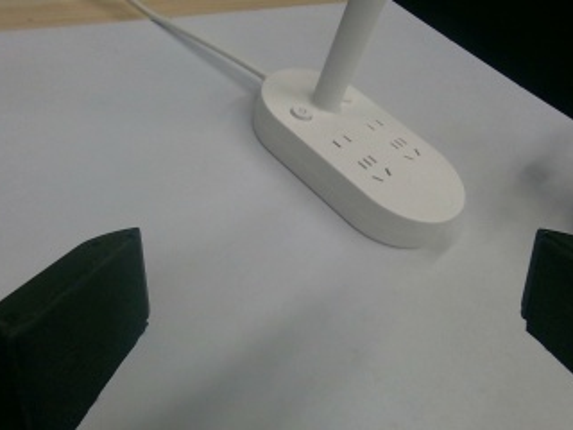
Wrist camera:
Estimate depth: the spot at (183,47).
The depth is 0.355 m.
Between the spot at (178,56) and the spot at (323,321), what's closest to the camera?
The nearer one is the spot at (323,321).
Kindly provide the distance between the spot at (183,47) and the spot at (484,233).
I'd say 0.306 m.
